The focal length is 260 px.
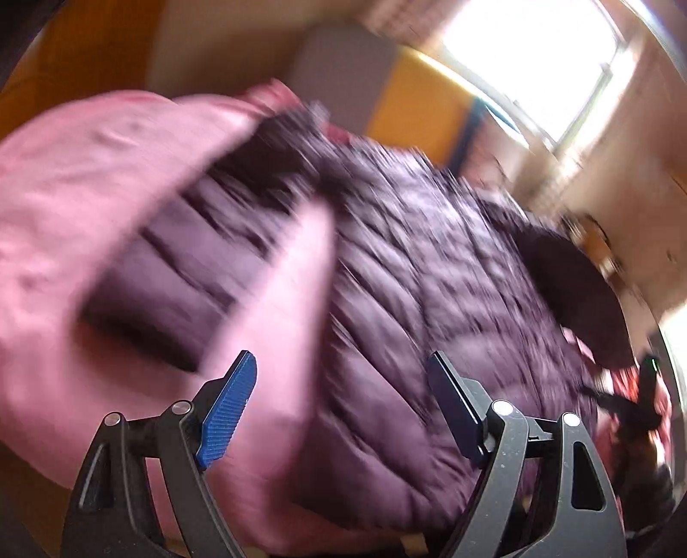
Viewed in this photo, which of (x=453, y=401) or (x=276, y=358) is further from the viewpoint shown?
(x=276, y=358)

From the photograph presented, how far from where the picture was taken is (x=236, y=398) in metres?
0.09

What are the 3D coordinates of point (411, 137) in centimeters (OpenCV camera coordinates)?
(28.5, -61.4, 95.5)

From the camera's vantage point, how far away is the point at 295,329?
0.580ft

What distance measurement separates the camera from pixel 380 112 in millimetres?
877

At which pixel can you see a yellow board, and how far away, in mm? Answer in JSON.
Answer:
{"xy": [412, 112], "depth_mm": 884}

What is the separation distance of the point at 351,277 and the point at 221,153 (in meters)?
0.22

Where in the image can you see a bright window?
[537,56]

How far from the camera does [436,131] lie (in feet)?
3.10

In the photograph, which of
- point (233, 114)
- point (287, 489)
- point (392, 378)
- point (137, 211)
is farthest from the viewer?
point (233, 114)

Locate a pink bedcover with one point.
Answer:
[65,206]

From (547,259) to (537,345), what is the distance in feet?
0.83

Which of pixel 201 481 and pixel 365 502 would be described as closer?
pixel 201 481

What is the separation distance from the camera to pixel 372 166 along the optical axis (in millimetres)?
340

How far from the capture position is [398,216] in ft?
0.98

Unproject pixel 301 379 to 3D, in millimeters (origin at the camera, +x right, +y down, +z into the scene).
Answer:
(-26, 58, 156)

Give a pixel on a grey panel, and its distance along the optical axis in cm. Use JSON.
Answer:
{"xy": [344, 73], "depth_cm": 76.6}

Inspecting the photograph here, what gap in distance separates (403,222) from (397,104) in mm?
871

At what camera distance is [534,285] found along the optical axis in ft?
1.27

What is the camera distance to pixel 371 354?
0.16 metres

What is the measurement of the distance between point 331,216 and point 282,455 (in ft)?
0.73

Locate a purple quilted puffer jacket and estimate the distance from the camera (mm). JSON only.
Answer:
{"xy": [408, 279], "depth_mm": 229}
